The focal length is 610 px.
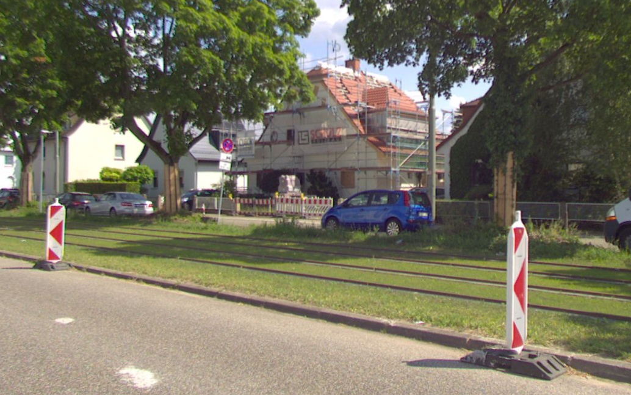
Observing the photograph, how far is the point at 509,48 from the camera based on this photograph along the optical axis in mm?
15472

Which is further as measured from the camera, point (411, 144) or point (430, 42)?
point (411, 144)

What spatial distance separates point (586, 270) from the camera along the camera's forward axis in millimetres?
11298

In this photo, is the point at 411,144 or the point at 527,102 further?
the point at 411,144

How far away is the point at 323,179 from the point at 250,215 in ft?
18.3

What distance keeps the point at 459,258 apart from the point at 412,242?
2801 millimetres

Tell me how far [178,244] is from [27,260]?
4915mm

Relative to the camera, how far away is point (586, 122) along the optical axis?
75.9ft

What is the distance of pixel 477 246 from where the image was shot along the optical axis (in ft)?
48.2

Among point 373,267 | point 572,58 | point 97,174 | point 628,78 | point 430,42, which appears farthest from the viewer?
point 97,174

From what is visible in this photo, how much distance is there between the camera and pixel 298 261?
12864 mm

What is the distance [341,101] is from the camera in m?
39.6

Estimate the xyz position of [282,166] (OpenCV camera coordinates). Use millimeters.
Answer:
(-2218, -2113, 43141)

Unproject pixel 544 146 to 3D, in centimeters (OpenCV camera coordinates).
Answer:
(903, -192, 2327)

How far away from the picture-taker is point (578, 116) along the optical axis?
2471cm

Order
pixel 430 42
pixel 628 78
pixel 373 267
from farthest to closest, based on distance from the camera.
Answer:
pixel 430 42 → pixel 628 78 → pixel 373 267

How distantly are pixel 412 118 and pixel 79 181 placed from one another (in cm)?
3799

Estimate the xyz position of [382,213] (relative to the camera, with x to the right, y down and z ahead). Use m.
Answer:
(2.13, 0.50, 19.07)

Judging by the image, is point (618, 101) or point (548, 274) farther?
point (618, 101)

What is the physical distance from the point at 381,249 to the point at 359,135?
22.7 m

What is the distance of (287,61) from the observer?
26.1 meters

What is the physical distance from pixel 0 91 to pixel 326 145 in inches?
812

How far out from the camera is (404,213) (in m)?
18.5
